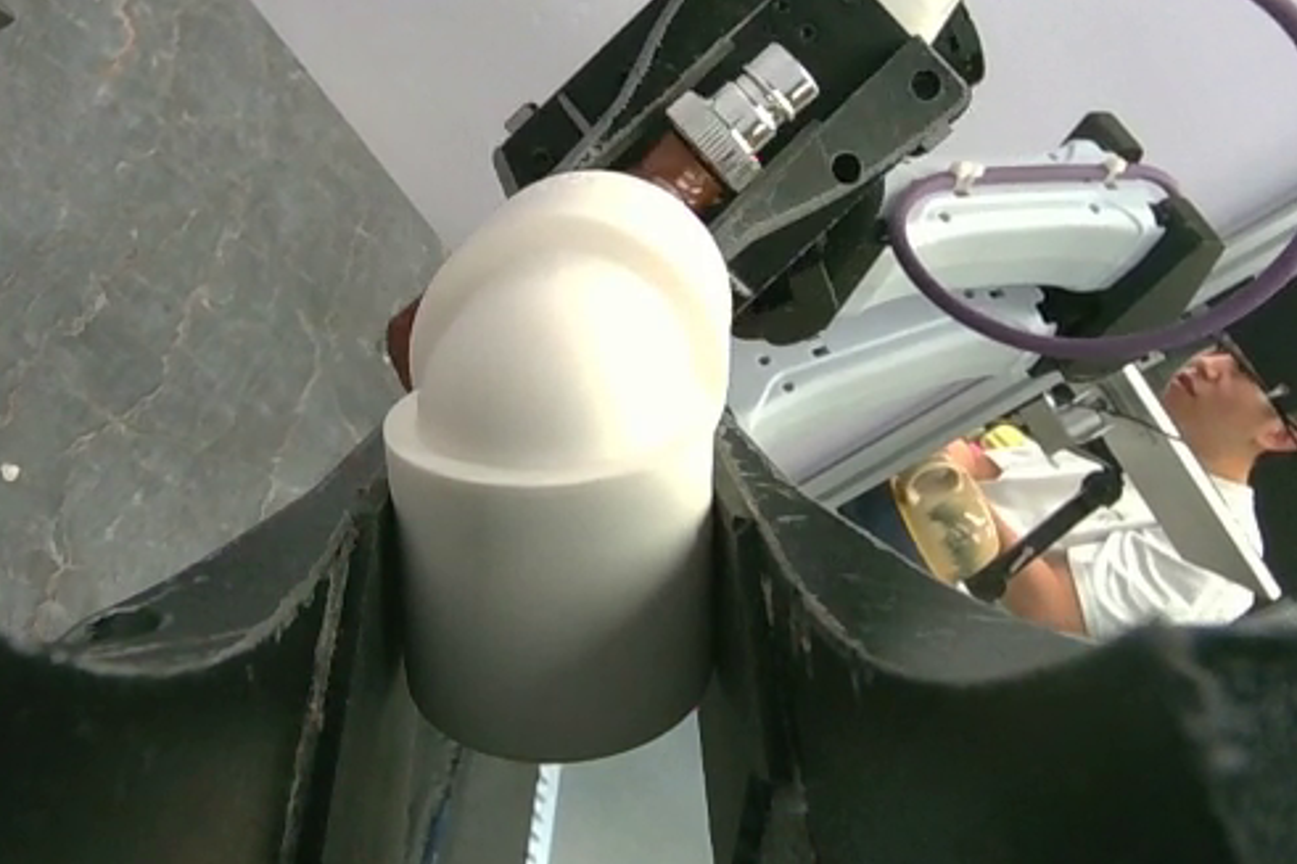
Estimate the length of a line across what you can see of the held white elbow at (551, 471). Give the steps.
True span ~ 6.3 cm
Opposite edges: (532, 762), (571, 171)
Span in the image = sqrt((571 - 532)**2 + (762 - 171)**2) = 592 px
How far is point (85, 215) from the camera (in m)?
0.450
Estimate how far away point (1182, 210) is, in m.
0.487
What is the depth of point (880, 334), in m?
0.535
